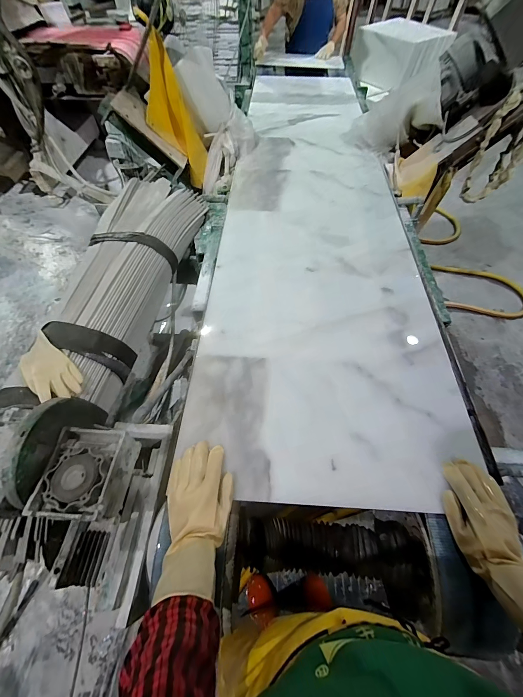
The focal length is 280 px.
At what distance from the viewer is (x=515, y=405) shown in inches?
53.88

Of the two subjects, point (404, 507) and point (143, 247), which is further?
point (143, 247)

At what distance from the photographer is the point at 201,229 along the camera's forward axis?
1.080 metres

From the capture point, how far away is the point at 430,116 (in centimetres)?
105.9

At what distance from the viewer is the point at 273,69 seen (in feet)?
6.412

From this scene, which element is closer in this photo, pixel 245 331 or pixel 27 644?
pixel 245 331

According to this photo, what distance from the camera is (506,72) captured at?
0.955 m

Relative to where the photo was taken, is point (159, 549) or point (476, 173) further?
point (476, 173)

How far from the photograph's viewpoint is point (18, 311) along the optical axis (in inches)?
66.03

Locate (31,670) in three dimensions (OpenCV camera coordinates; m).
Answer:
(-0.735, 1.031, 0.902)

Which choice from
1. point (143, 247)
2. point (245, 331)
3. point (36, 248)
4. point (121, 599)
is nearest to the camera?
point (121, 599)

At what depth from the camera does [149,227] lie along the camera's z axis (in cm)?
96.9

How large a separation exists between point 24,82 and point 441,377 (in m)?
2.873

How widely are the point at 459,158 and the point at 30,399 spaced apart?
1.580 meters

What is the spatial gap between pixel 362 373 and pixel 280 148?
1.139 m

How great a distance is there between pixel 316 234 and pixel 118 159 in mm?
1566

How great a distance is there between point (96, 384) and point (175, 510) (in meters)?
0.450

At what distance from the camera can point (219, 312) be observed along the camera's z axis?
75.1 centimetres

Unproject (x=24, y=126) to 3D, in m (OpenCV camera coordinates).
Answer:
(-1.645, -1.542, 1.955)

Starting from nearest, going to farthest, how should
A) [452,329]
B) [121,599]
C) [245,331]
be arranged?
[121,599]
[245,331]
[452,329]

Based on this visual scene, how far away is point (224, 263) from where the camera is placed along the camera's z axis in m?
0.855

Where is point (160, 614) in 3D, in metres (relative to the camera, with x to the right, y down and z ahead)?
(-0.110, 0.289, 0.305)

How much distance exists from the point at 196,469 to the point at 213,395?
0.510 ft
